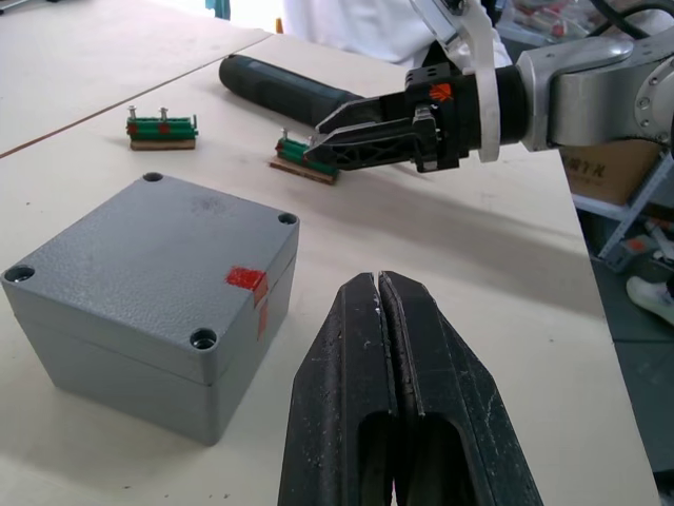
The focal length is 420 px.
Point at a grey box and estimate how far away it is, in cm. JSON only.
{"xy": [151, 308], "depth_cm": 12.5}
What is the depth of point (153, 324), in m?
0.12
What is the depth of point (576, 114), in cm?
24.1
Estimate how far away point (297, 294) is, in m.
0.21
